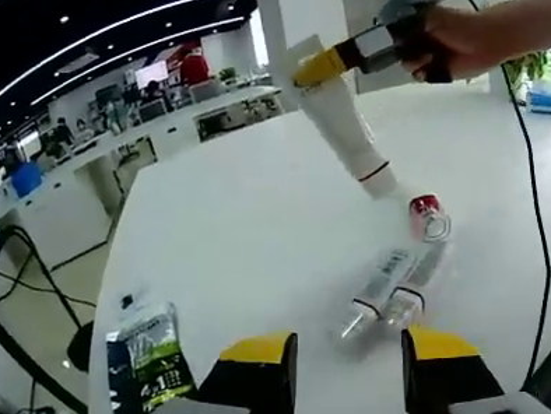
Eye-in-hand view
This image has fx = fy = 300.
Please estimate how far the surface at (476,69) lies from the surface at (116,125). 4.953 m.
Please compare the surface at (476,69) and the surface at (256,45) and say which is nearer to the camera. The surface at (476,69).
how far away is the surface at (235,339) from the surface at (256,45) 5.718 m.
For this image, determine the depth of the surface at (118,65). 4.761 m.
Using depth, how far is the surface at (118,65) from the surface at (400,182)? 6.135 m.
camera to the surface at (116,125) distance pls 4.146 m.
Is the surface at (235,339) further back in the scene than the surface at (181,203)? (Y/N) N.
